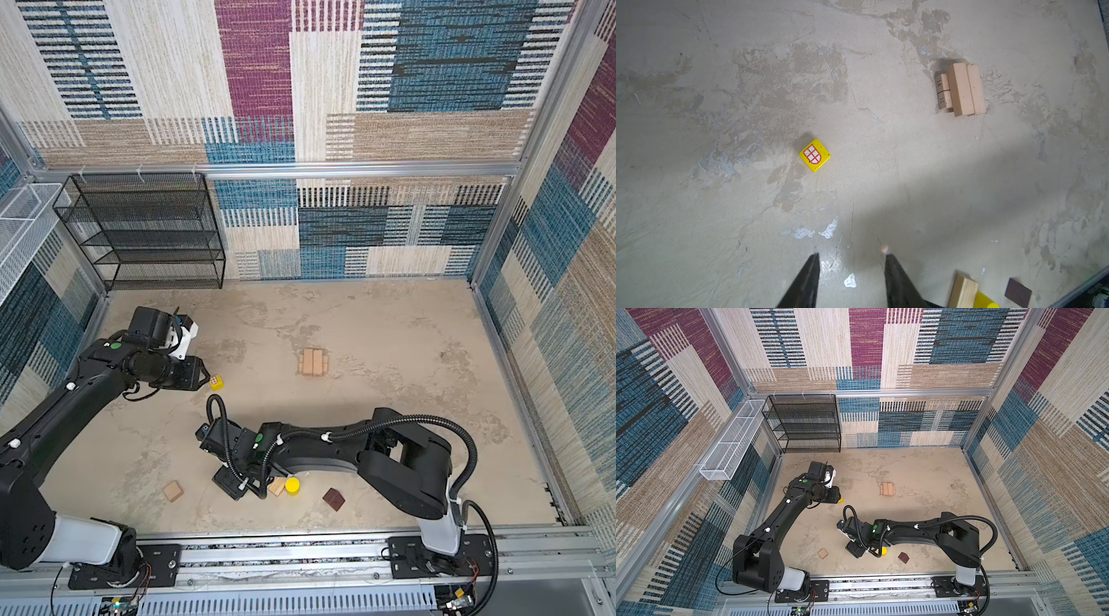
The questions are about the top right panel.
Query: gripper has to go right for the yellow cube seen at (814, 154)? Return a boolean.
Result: false
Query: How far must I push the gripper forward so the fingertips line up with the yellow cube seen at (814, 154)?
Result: around 12.5 centimeters
